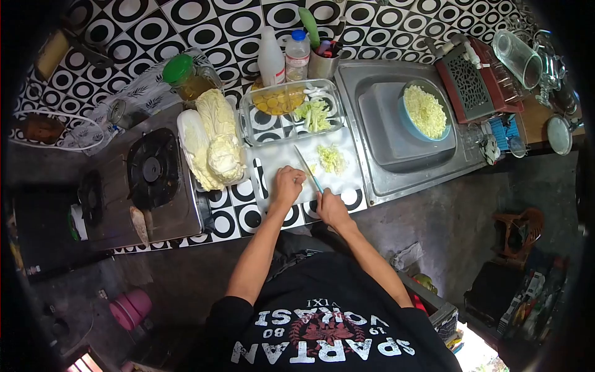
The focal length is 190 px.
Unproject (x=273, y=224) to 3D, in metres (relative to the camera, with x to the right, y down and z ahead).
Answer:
(-0.056, 0.086, 0.424)

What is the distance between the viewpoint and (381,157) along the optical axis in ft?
2.049

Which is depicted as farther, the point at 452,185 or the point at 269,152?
the point at 452,185

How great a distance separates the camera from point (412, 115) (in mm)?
467

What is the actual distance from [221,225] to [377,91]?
2.173 ft

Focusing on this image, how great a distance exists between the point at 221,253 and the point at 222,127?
1.182m

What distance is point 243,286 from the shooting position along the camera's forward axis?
1.059ft

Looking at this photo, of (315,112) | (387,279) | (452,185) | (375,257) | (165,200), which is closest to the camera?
(387,279)

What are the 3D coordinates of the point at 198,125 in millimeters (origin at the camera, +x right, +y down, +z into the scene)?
(-239, -147, 395)

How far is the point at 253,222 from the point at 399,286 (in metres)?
0.435

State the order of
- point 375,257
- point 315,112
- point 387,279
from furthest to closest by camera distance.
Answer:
point 315,112, point 375,257, point 387,279

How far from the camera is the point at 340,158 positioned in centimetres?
54.1

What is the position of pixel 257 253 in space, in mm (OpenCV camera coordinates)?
(-84, 139, 373)

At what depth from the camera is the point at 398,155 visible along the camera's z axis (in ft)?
1.786

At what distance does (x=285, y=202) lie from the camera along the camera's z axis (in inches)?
18.29

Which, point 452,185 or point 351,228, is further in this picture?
point 452,185

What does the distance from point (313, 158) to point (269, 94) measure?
249 mm

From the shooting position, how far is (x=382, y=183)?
0.566 m

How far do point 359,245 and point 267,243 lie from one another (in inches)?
8.07

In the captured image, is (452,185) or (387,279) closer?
(387,279)

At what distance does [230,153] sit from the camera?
0.391 metres

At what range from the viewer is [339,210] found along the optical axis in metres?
0.466

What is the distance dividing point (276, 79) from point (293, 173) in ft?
0.909
